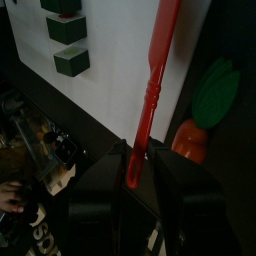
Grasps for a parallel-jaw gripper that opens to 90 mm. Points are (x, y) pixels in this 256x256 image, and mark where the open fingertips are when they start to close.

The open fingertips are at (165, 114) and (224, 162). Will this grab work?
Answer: Yes

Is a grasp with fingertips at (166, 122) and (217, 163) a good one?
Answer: Yes

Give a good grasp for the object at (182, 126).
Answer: [[181, 96], [232, 128]]

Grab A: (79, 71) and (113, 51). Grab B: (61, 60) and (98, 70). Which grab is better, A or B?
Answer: B

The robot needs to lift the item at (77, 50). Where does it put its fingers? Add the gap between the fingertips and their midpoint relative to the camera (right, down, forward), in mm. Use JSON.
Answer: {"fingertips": [[60, 48], [95, 73]], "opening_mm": 76, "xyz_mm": [-81, -80, 242]}

